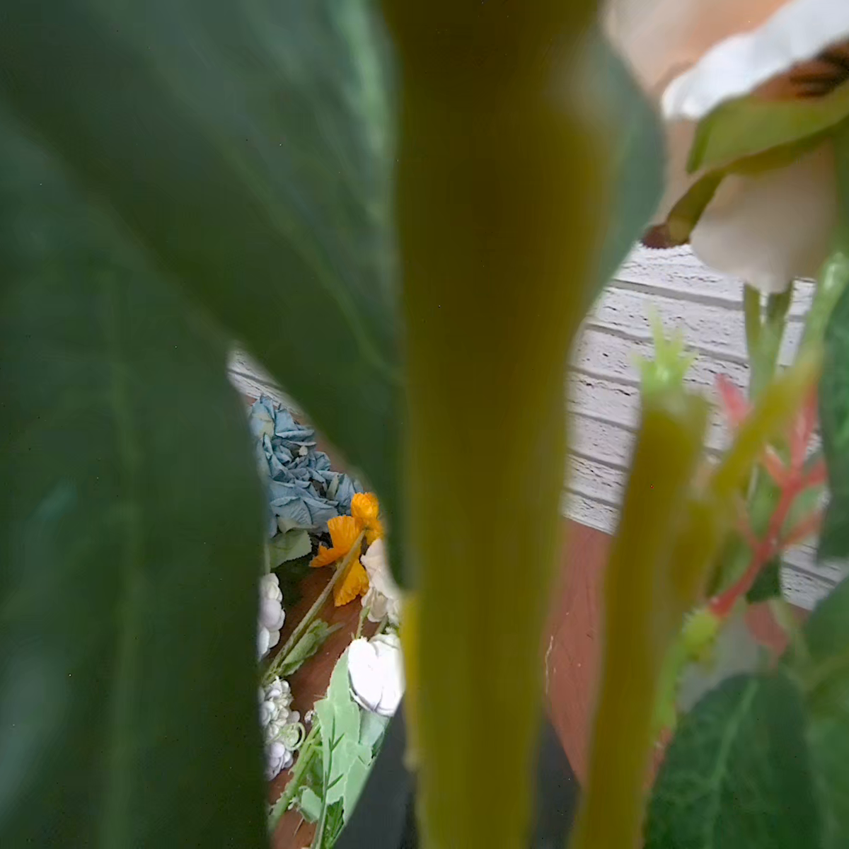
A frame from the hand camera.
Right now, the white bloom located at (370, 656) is 8 in from the gripper tips.
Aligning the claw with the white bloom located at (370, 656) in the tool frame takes 2 in left and 6 in down.
